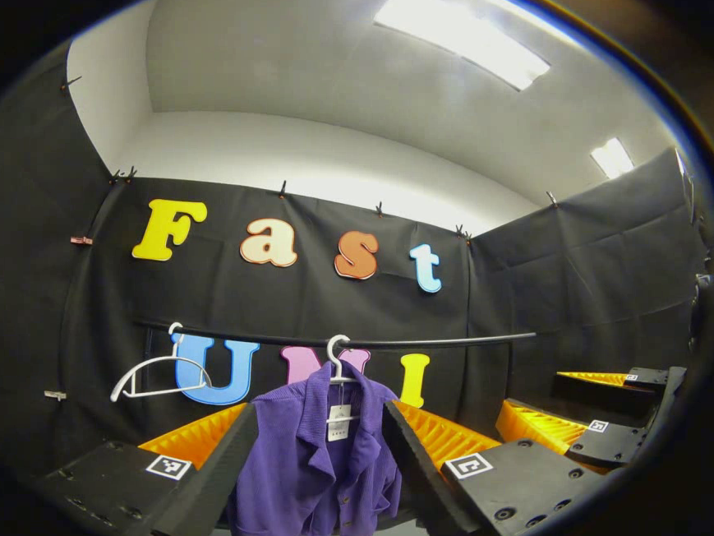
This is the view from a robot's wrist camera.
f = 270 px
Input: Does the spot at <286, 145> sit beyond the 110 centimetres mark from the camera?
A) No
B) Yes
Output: B
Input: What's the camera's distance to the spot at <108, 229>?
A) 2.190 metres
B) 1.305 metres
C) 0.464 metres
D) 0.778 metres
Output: D
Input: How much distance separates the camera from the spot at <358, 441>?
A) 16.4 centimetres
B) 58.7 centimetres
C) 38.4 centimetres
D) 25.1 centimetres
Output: C
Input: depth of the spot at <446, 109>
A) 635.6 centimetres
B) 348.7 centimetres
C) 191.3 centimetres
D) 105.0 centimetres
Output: C
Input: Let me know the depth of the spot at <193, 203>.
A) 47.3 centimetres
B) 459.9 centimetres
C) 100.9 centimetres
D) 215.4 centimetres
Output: C
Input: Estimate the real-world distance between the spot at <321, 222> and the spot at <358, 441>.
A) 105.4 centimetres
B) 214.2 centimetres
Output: A
